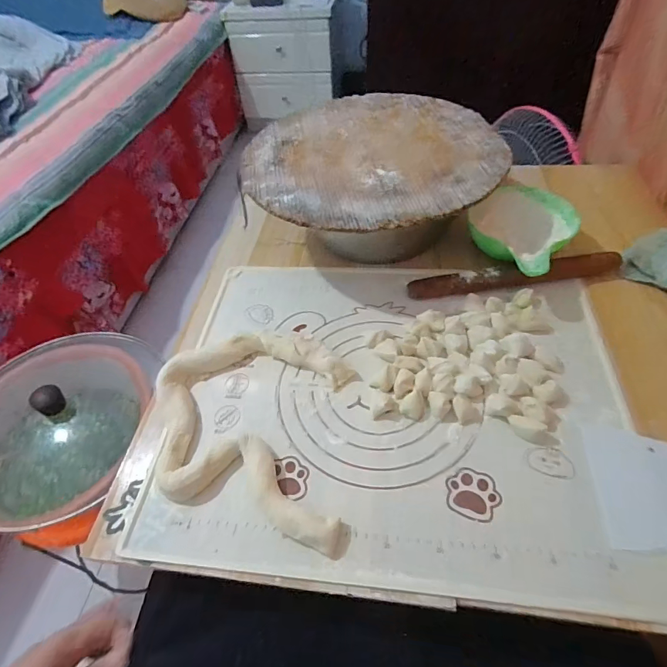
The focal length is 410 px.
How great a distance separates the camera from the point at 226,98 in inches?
69.04

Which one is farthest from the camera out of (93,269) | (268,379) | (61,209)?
(93,269)

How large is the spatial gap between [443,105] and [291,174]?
0.955 ft

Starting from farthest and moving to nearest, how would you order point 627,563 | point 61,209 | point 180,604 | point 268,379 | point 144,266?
point 144,266
point 61,209
point 268,379
point 180,604
point 627,563

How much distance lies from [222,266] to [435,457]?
0.426 m

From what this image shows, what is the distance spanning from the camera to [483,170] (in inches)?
20.18

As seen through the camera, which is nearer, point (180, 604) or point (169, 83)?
point (180, 604)

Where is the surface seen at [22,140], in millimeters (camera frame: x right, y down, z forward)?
(-804, -499, 1052)

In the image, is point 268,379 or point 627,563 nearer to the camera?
point 627,563

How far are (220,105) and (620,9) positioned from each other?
1.438 meters

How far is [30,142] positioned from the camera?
1045mm

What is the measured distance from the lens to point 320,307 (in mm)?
567

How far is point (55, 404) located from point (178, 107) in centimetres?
123.7

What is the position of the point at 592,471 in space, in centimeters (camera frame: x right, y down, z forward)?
(25.4, 13.6, 40.0)

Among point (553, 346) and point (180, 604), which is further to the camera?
point (553, 346)

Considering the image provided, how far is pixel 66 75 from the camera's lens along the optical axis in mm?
1304

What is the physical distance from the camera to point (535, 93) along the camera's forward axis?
93.4cm

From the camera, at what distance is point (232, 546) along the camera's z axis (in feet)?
1.255

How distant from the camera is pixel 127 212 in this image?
1206 millimetres

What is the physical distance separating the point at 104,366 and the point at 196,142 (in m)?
1.197

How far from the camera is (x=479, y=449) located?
0.422 metres

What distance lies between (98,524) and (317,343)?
0.294 metres

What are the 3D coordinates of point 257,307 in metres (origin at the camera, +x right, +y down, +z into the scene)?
(-0.109, -0.037, 0.582)
